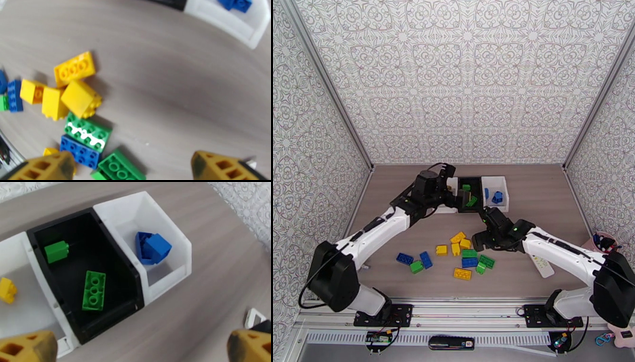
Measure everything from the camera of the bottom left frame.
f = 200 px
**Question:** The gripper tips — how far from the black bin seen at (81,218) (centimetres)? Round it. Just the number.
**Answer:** 27

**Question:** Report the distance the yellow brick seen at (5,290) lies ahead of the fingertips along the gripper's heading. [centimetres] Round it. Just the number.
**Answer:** 13

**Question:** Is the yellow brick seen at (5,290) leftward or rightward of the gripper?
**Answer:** left

